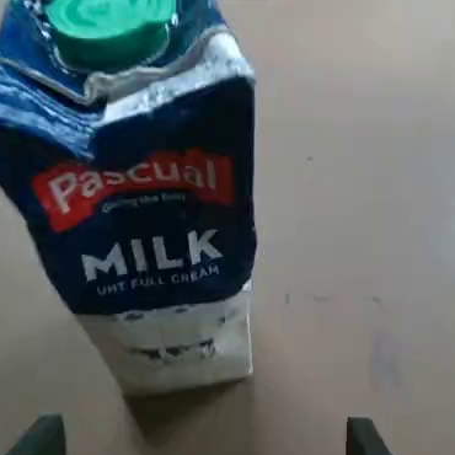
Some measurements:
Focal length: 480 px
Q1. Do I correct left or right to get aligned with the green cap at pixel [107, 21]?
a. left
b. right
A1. a. left

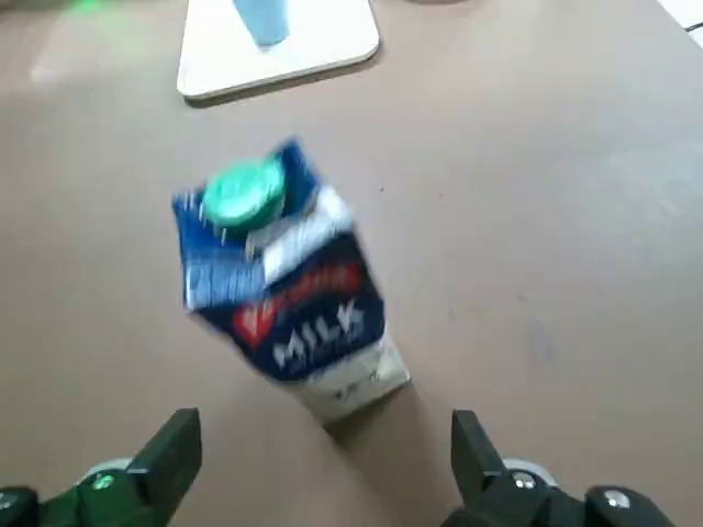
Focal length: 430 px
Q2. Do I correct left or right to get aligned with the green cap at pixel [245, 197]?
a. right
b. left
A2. b. left

